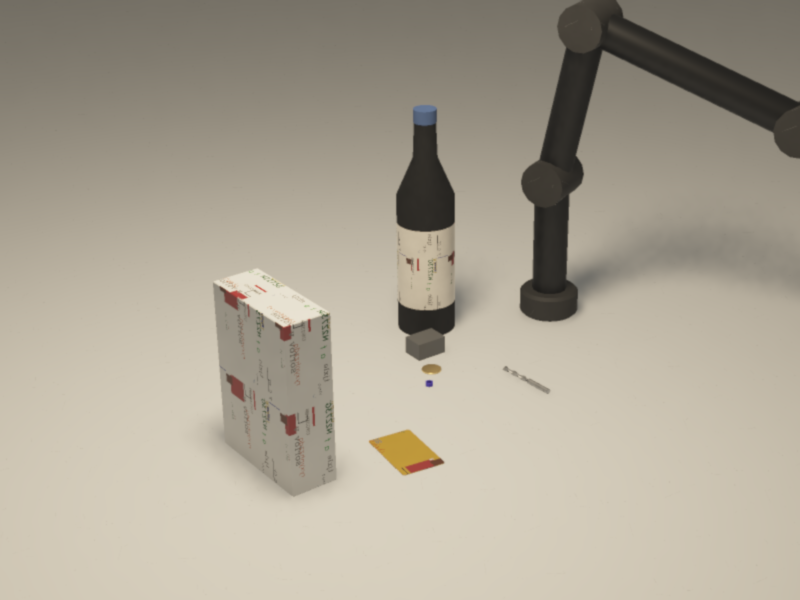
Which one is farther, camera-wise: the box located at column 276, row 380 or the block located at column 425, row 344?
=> the block
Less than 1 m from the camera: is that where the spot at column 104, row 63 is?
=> no
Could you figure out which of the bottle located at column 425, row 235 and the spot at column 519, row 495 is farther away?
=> the bottle located at column 425, row 235
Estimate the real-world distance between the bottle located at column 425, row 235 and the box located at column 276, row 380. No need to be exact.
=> 0.4 m
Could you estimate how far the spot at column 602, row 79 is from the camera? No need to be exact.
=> 3.0 m
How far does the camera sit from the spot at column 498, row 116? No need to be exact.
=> 2.7 m
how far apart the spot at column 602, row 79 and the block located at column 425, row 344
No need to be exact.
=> 1.3 m
